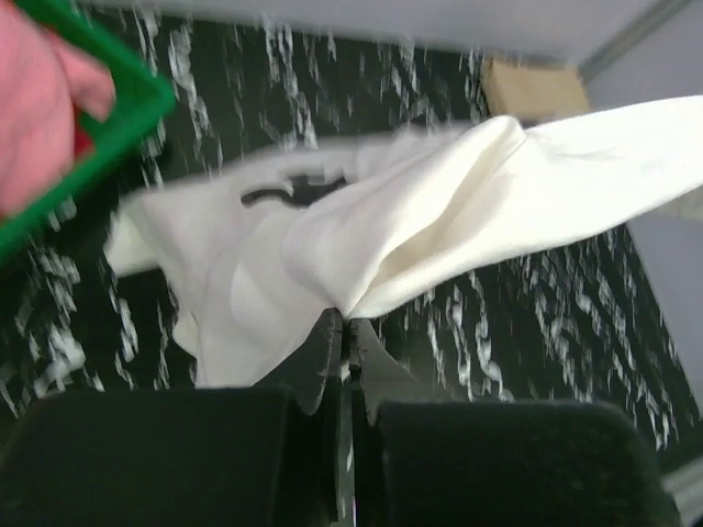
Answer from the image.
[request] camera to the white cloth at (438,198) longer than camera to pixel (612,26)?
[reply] No
